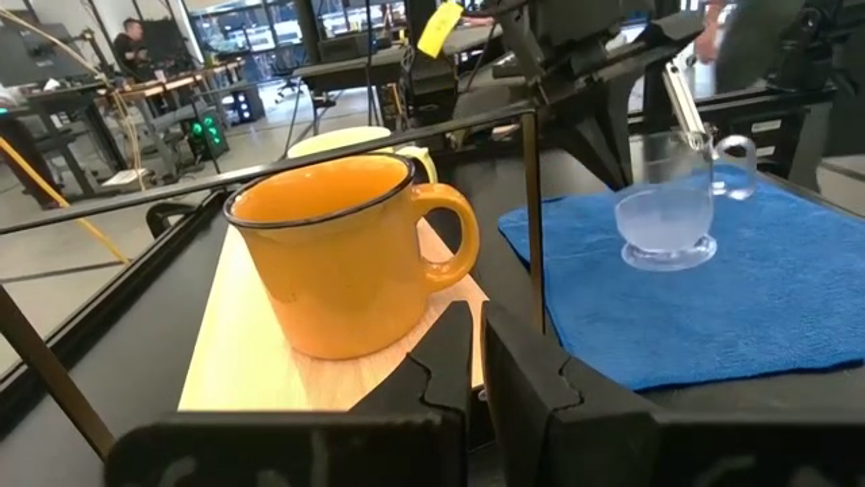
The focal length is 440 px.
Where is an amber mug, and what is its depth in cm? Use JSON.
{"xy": [343, 250], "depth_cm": 22.0}
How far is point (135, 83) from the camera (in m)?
3.491
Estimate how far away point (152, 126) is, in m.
3.480
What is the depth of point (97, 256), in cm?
265.0
